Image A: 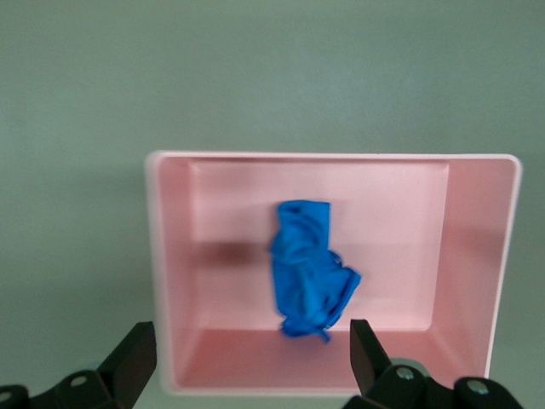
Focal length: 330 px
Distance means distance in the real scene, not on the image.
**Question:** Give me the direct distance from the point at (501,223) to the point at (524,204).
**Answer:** about 12.1cm

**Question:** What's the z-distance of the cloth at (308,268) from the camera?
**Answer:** about 33.9cm

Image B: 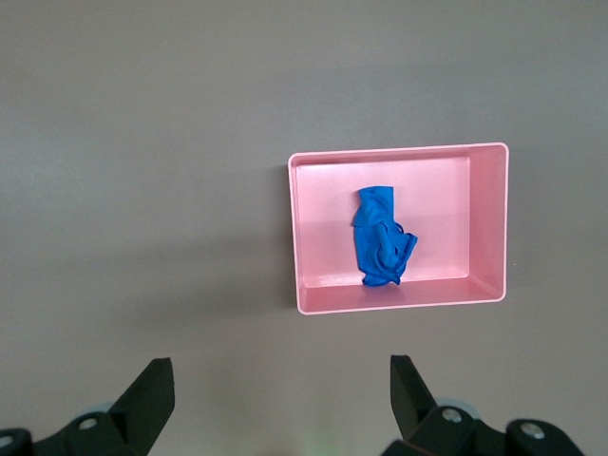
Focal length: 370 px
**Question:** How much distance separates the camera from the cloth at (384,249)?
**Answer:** about 57.2cm

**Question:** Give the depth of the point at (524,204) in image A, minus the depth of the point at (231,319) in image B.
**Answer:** -27.1cm

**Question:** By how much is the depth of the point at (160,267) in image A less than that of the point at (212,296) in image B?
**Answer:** 33.3cm

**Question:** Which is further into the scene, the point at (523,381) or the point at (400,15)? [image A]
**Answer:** the point at (523,381)

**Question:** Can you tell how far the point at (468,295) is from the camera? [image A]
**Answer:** about 34.1cm

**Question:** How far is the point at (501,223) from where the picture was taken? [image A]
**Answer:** about 29.4cm

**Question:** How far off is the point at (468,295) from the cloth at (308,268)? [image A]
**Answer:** about 17.0cm

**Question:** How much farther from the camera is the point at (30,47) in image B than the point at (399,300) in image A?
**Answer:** 16.8cm

